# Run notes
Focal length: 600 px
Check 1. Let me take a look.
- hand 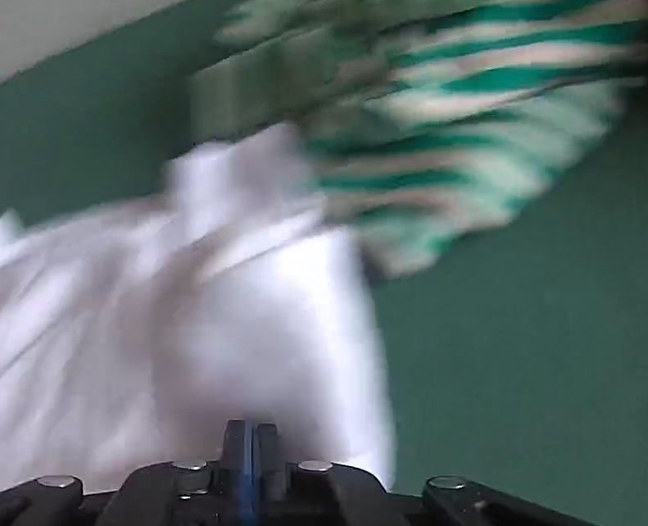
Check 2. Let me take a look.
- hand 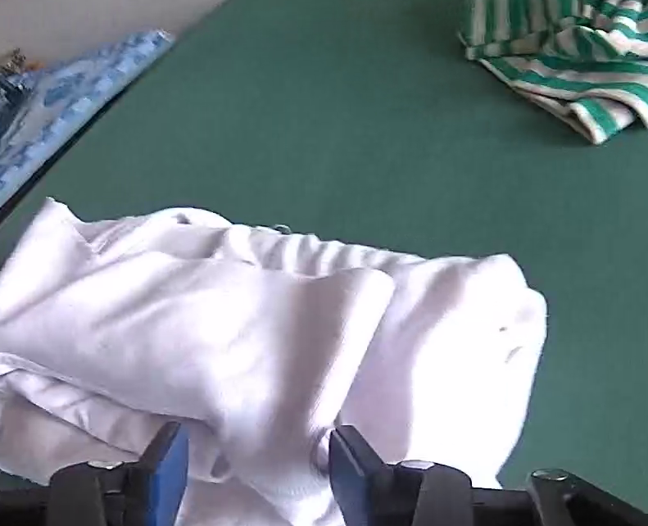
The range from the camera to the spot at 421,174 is 0.331 metres.
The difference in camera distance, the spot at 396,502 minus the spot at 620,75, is -0.205 metres.
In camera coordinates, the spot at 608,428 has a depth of 0.189 metres.
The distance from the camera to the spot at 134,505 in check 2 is 0.084 metres.
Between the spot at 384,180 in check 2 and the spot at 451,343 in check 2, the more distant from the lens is the spot at 384,180 in check 2.
